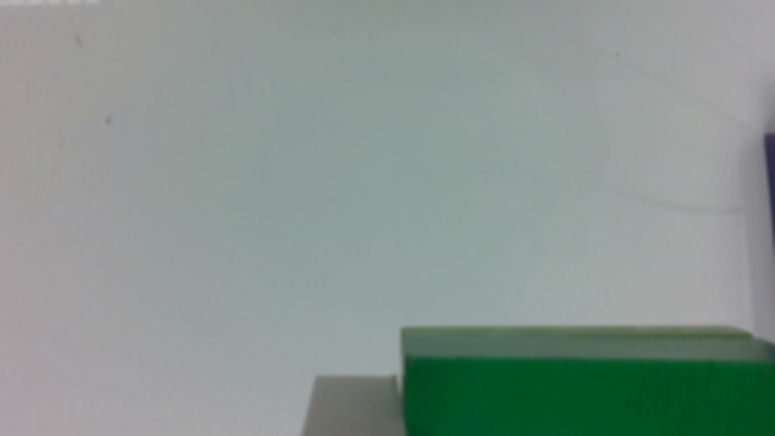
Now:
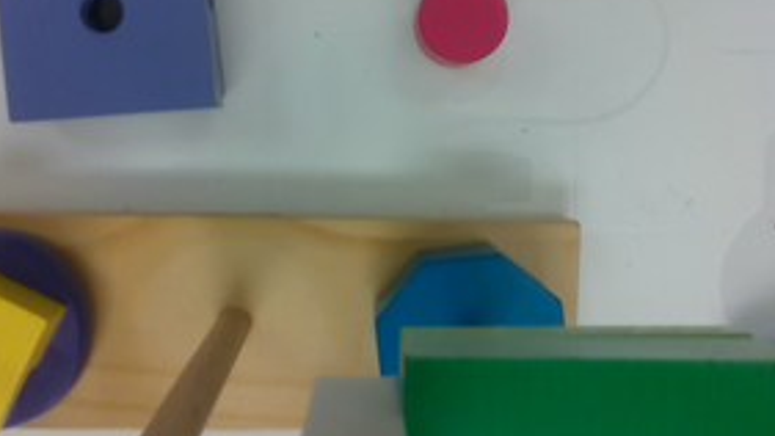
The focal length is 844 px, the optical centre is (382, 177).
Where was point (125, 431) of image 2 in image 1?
out of view
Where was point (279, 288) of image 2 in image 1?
out of view
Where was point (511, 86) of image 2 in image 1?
out of view
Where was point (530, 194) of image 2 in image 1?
out of view
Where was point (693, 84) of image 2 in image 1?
out of view
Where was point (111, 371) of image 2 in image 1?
out of view
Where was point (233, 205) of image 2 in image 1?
out of view
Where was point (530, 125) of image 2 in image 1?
out of view
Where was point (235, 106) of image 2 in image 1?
out of view
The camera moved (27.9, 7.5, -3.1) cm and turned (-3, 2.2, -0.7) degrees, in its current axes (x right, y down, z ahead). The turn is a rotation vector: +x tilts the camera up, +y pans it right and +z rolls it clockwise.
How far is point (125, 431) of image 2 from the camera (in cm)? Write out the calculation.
Match in image 1: out of view, so can't triangulate
Depth by eye ≈ 35.8 cm
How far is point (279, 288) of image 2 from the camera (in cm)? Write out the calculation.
Match in image 1: out of view, so can't triangulate
Depth by eye ≈ 34.0 cm
